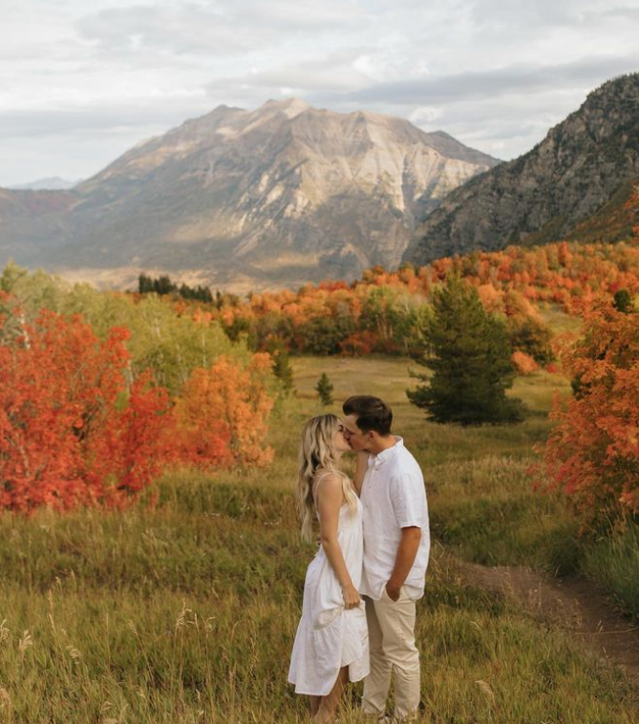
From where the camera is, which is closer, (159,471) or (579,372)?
(579,372)

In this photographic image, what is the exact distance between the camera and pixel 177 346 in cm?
4822

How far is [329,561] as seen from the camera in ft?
14.0

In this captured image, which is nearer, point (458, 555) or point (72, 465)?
point (458, 555)

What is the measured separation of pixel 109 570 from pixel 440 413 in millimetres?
32453

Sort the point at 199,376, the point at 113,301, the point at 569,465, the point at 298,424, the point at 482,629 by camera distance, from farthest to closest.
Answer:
the point at 113,301 → the point at 298,424 → the point at 199,376 → the point at 569,465 → the point at 482,629

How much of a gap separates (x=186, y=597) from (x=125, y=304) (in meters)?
50.9

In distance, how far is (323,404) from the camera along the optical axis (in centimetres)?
6319

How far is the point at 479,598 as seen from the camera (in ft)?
23.0

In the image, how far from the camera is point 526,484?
13.4m

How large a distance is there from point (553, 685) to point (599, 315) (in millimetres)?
5885

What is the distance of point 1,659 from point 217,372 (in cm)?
2064

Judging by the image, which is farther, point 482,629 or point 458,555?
point 458,555

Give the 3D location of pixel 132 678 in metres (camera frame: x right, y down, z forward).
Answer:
(-1.34, 2.26, 4.69)

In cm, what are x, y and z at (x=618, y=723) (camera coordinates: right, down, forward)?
(185, 224, 407)

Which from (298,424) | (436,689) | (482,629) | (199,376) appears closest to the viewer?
(436,689)

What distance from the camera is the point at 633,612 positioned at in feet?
22.3

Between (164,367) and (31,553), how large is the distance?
40935 millimetres

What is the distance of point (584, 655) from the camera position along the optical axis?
5.26 metres

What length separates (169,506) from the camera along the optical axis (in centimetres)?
1072

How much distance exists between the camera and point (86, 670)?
177 inches

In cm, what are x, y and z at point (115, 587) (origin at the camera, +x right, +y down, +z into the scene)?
(-230, 254, 738)

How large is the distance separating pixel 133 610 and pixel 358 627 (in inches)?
101
